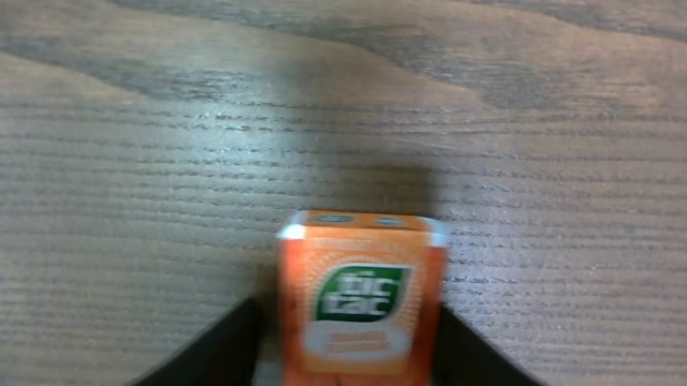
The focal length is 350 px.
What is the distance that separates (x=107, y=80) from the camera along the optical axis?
0.274ft

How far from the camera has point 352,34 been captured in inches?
3.24

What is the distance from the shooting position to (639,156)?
88mm

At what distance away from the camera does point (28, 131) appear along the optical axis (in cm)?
8.5

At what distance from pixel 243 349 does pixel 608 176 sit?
10.2 cm

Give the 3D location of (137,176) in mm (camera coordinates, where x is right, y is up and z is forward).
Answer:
(-50, 4, 88)

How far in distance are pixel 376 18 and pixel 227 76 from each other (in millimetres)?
38

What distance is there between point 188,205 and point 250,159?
2.0 cm

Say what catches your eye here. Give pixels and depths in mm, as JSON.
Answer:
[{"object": "orange box", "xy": [361, 290], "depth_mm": 80}]

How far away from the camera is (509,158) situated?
8.8 cm

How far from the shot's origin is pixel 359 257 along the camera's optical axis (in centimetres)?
7.8

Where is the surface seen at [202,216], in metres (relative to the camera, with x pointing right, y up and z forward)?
(-0.035, -0.006, 0.090)

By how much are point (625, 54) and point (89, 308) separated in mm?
153

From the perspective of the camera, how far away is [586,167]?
0.089 m

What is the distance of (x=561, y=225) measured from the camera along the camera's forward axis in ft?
0.301
